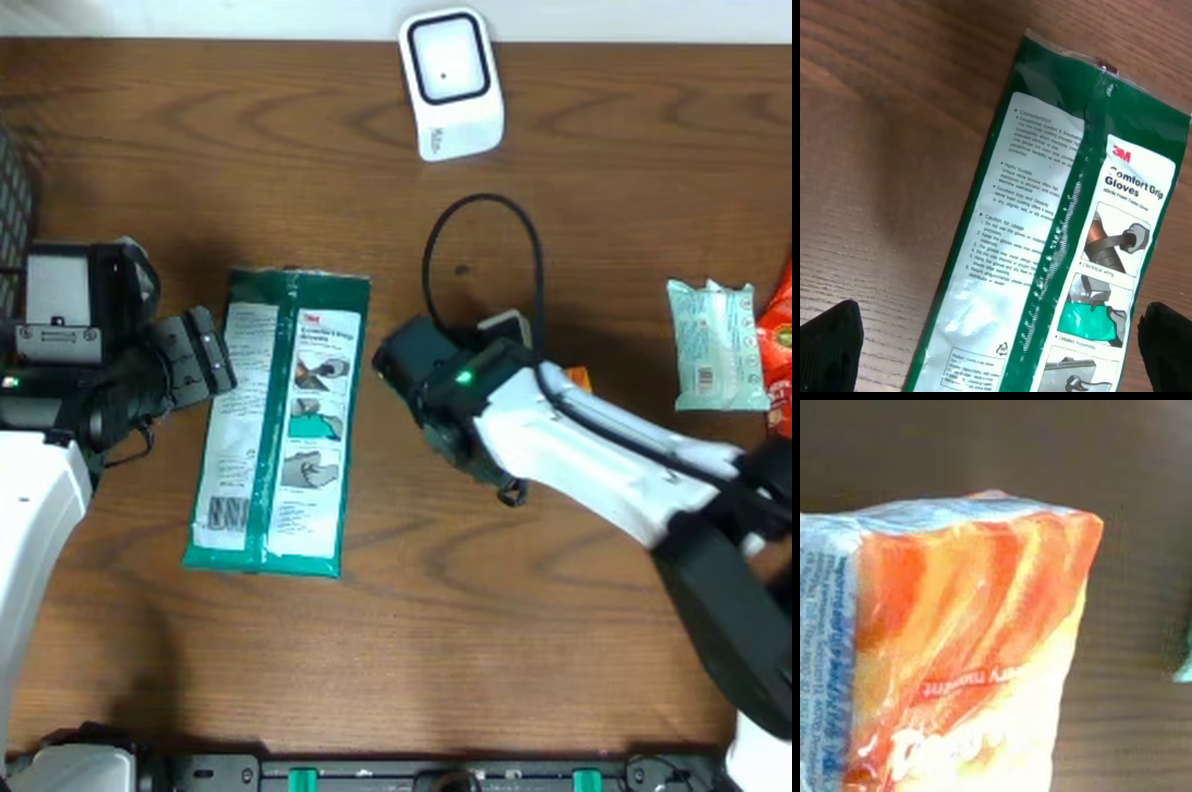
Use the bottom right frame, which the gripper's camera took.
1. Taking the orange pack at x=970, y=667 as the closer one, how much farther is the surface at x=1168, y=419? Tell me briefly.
Around 3.4 inches, I think.
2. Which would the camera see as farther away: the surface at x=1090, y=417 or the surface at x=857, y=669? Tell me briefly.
It would be the surface at x=1090, y=417.
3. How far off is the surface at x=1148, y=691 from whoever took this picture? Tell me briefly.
It's about 7.9 inches away.
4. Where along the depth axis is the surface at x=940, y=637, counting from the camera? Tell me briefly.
Close to 3.7 inches.
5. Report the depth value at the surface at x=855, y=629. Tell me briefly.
3.2 inches or so.
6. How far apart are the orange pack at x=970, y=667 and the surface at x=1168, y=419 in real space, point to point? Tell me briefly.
approx 4.5 inches
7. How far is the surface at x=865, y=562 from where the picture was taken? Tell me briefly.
The surface at x=865, y=562 sits about 3.2 inches away.
